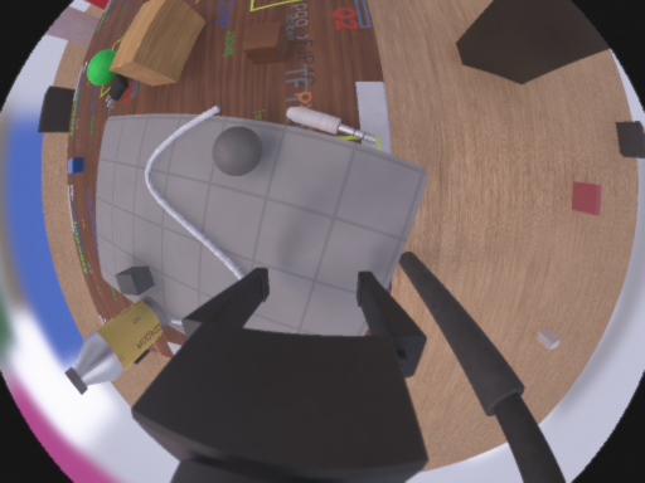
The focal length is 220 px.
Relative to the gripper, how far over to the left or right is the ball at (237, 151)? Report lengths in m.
Left by 0.050 meters.
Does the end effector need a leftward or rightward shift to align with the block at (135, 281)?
Left.
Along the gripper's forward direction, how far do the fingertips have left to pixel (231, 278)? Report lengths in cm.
2.7 centimeters.
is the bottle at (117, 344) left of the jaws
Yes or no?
Yes.
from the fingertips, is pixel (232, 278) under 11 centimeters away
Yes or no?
Yes.
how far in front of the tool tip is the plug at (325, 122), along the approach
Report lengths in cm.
0.9 centimeters.
